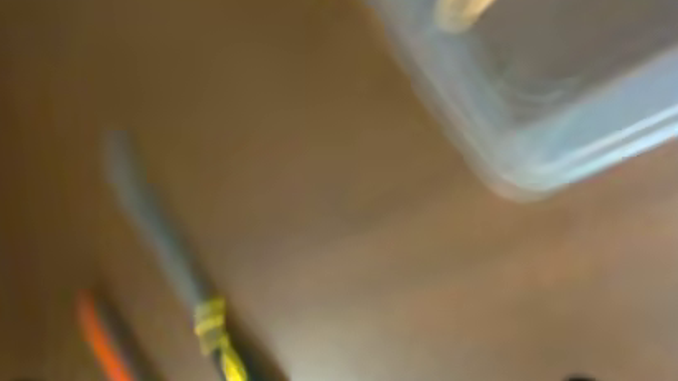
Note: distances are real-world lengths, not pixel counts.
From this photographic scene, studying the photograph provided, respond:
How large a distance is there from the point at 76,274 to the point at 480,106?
331 mm

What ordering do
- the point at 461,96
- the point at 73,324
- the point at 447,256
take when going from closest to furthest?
the point at 461,96 < the point at 447,256 < the point at 73,324

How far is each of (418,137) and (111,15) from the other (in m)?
0.221

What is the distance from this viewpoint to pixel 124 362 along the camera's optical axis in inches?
16.90

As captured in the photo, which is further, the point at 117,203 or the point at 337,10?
the point at 117,203

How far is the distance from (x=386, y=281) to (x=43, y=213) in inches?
10.75

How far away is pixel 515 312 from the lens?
35.3cm

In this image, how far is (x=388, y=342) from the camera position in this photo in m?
0.377

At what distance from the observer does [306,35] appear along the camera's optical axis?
0.336 metres

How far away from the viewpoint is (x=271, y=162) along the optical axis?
36.1 centimetres

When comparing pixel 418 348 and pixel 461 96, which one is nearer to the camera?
pixel 461 96

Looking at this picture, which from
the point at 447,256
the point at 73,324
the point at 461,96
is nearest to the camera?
the point at 461,96

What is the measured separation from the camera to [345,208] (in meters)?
0.359

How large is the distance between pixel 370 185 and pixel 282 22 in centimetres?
11.6

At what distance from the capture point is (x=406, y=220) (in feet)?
1.155

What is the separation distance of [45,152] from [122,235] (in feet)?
0.281

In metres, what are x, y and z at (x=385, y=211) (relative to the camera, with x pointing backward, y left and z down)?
(-0.353, -0.030, 0.014)

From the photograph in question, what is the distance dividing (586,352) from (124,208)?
1.103 feet

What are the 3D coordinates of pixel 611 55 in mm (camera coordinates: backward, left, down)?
(-306, -149, -74)

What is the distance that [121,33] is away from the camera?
0.360 meters

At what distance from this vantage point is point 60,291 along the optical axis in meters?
0.425

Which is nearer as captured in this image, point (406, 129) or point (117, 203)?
point (406, 129)

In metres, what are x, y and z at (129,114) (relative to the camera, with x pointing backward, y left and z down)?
(-0.373, 0.148, -0.053)
